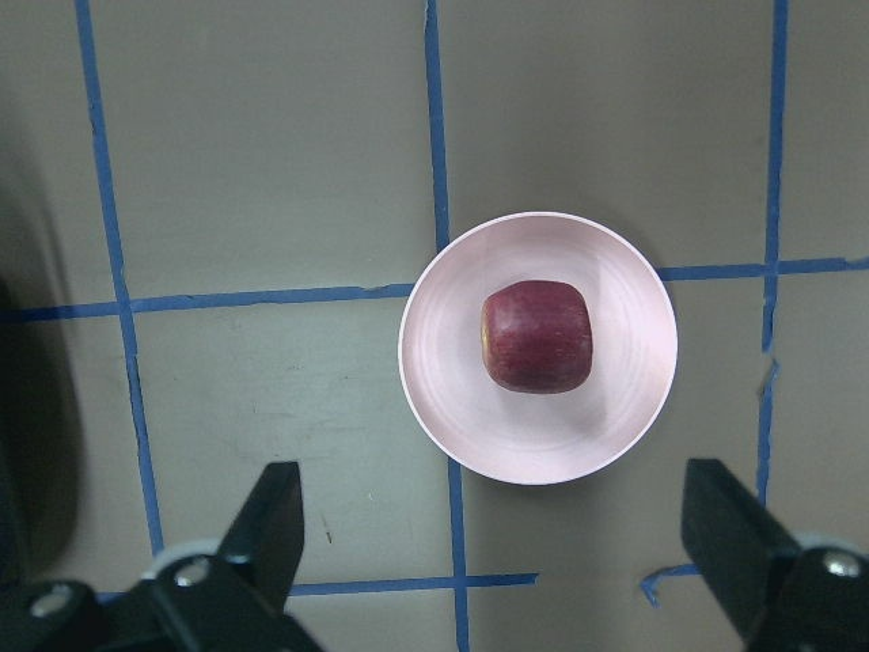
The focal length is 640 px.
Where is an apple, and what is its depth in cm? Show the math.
Position in the image: (535, 329)
Opposite edges: (537, 280), (537, 393)
Size in pixels = 393 − 280 = 113 px
Actual size ≈ 7.3 cm
Depth = focal length × actual size / size in pixels = 640 × 7.3 / 113 = 41.3 cm
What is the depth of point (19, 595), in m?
0.10
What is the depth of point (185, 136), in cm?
45.2
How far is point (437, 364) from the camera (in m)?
0.47
